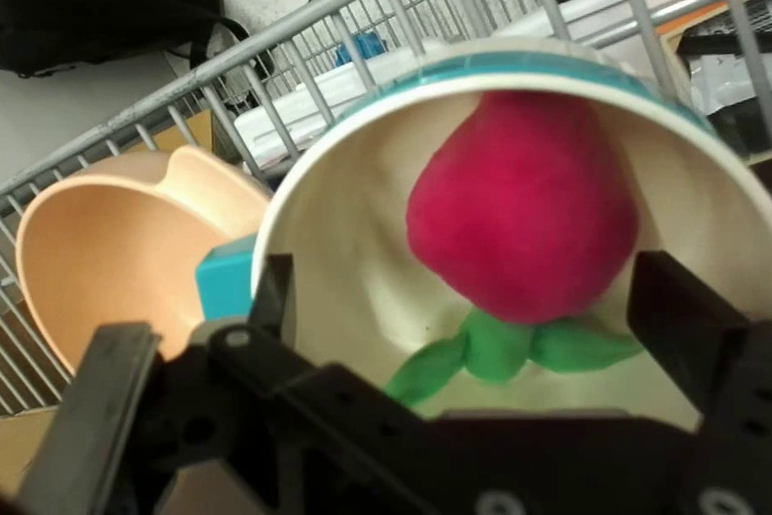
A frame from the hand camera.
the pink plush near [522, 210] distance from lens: 0.152 m
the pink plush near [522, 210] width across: 0.057 m
